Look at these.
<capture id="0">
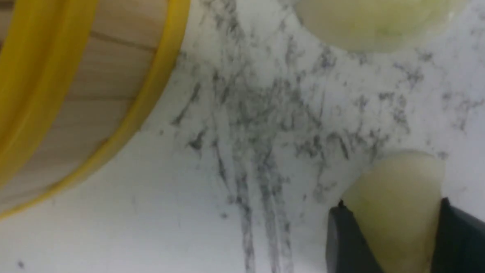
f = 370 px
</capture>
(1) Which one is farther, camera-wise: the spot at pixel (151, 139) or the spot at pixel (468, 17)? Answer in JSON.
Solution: {"result": "spot at pixel (151, 139)"}
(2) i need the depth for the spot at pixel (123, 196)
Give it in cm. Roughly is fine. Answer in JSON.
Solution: {"result_cm": 14}
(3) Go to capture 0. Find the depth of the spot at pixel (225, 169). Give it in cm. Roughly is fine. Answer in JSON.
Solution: {"result_cm": 14}
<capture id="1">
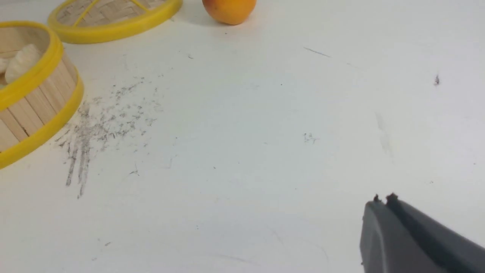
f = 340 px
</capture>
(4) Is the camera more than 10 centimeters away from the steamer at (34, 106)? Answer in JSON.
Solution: {"result": true}
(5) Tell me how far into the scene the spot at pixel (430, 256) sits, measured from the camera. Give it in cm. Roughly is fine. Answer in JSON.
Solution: {"result_cm": 9}
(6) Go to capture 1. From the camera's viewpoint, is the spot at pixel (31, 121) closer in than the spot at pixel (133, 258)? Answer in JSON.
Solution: {"result": false}
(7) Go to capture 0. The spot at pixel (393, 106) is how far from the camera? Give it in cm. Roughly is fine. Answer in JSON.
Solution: {"result_cm": 13}
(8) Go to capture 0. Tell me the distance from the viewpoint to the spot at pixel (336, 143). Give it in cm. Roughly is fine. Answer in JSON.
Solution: {"result_cm": 13}
